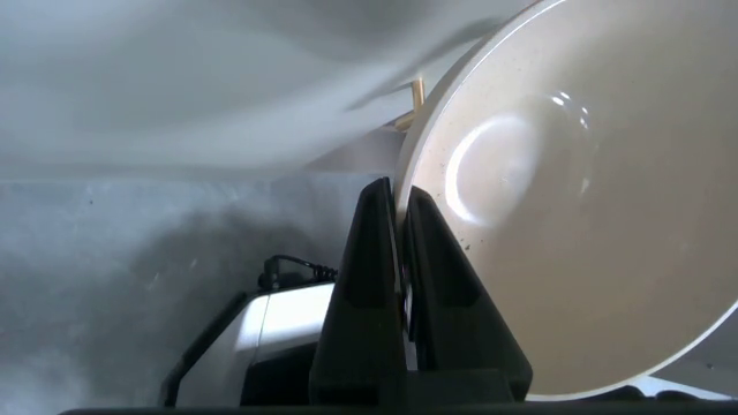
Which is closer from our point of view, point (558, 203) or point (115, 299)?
point (558, 203)

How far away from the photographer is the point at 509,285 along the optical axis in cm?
16.6

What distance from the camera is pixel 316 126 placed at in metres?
0.37

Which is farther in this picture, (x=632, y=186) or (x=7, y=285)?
(x=7, y=285)

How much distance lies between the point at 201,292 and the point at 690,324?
2.439 ft

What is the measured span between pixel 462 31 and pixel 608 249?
0.14 m

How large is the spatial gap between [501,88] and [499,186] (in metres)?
0.04

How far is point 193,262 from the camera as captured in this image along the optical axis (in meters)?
0.72

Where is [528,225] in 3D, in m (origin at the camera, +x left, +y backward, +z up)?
(-0.072, -0.171, -0.006)

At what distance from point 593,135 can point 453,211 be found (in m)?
0.07

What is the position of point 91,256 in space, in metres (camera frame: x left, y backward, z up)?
(0.470, -0.632, -0.076)

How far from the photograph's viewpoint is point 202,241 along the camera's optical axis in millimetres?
725

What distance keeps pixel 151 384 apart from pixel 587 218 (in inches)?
30.84

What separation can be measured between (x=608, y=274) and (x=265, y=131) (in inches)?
12.22

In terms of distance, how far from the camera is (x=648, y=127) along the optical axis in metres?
0.15

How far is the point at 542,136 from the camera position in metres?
0.16

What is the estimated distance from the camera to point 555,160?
0.543 ft

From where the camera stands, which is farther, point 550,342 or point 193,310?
point 193,310

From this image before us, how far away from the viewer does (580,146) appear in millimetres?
164

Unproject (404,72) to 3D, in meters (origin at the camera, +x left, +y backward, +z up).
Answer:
(-0.024, -0.260, 0.097)

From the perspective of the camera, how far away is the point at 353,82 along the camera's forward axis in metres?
0.27
